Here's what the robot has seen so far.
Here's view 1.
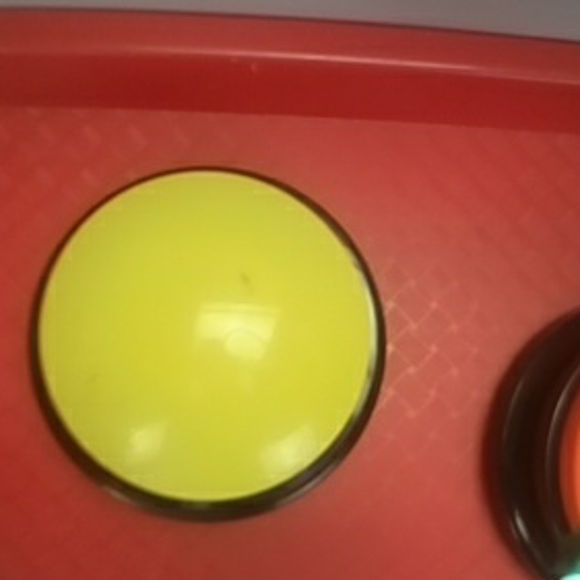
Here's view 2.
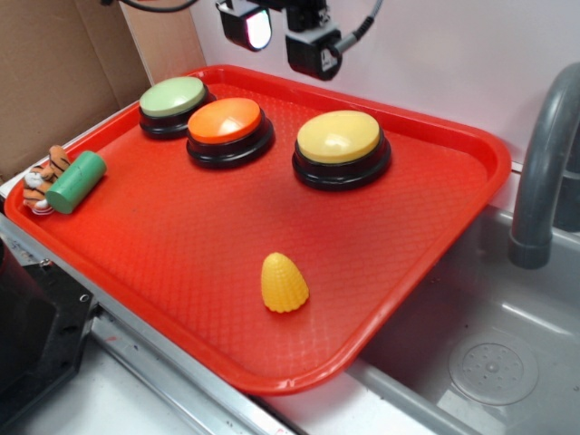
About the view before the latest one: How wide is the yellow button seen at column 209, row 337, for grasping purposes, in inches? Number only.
2.9

